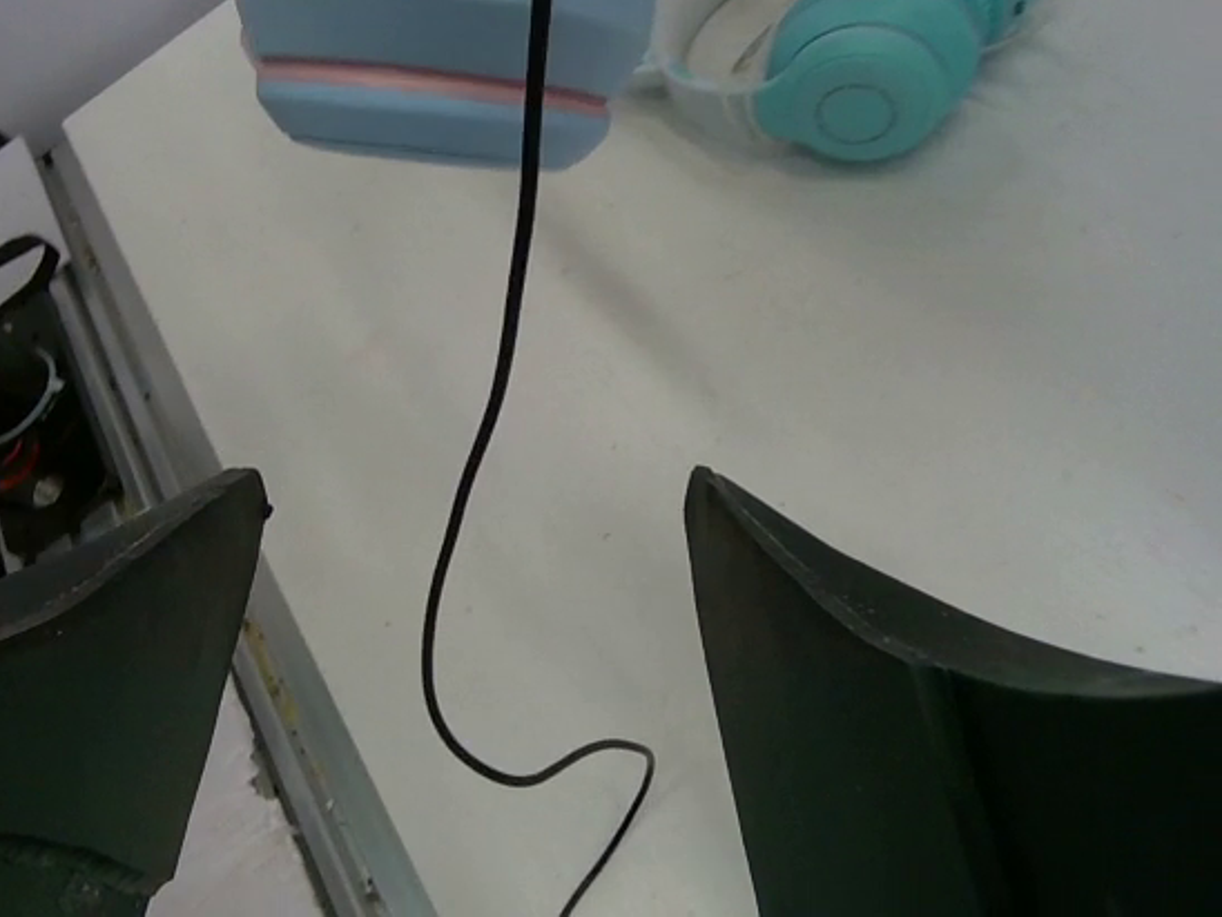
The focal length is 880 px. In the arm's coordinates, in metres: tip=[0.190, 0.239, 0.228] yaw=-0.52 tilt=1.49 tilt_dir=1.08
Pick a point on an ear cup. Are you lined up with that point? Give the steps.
Ear cup: at (444, 25)
Where the gripper would land if it went straight down: (681, 752)
Error right in the image ≈ 0.010 m (as if seen from straight overhead; perspective puts the point's pixel left of the landing spot)
Error up in the image ≈ 0.061 m
Image right, in the arm's axes = (cos(yaw), sin(yaw)) = (cos(-0.52), sin(-0.52)) = (0.868, -0.497)
Image up, in the arm's axes = (-sin(yaw), cos(yaw)) = (0.497, 0.868)
Move = error right × image right + error up × image up = 0.010 × (0.868, -0.497) + 0.061 × (0.497, 0.868) = (0.039, 0.048) m
New position = tip + move = (0.190, 0.239) + (0.039, 0.048) = (0.229, 0.287) m
Length of the move = √(0.039² + 0.048²) = 0.062 m
Lined up (within 0.02 m)? 0.062 ≥ 0.02, so no
